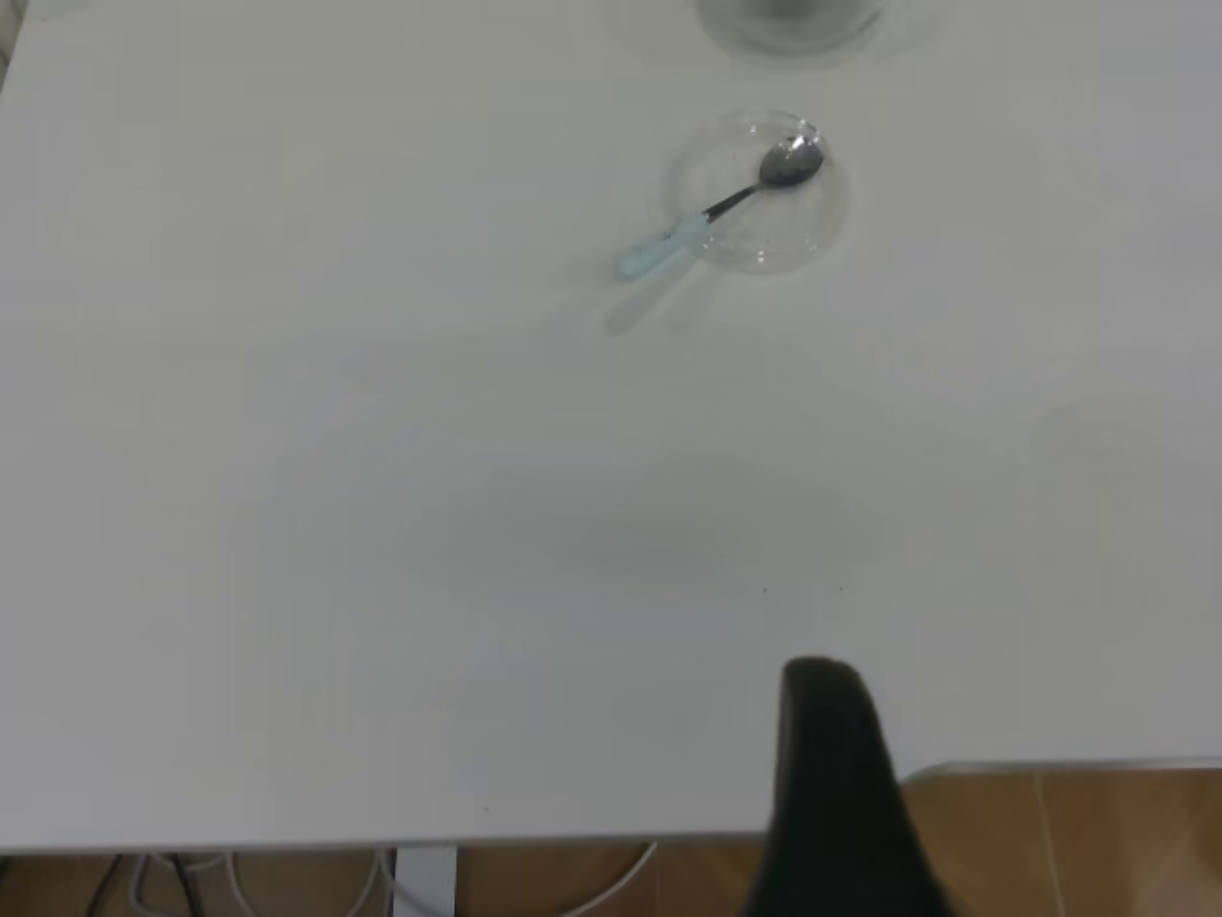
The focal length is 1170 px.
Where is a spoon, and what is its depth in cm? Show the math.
Pixel: (791, 163)
Endpoints: (616, 263), (820, 146)
Size in the image = √((820 - 616)² + (263 - 146)²) = 235 px
Physical size ≈ 12.0 cm
Depth = focal length × physical size / size in the image = 1170 × 12.0 / 235 = 59.7 cm
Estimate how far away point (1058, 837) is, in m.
1.299
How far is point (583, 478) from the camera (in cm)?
50.9
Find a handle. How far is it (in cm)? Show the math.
Pixel: (646, 256)
Endpoints: (620, 273), (706, 220)
Size in the image = √((706 - 620)² + (273 - 220)²) = 101 px
Physical size ≈ 5.0 cm
Depth = focal length × physical size / size in the image = 1170 × 5.0 / 101 = 57.9 cm
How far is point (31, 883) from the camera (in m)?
1.363
